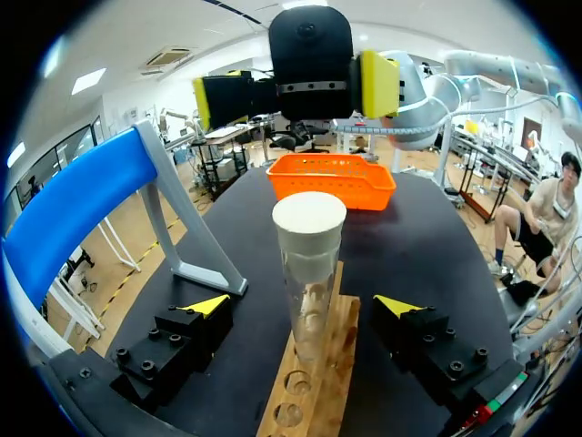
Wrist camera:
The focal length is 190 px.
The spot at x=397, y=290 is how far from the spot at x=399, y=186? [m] About 0.377m
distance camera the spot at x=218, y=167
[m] About 2.281m
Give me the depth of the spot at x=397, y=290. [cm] About 26.1cm
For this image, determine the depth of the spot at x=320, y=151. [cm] About 297.7cm
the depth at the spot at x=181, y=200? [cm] About 19.0cm
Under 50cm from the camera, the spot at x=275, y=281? Yes
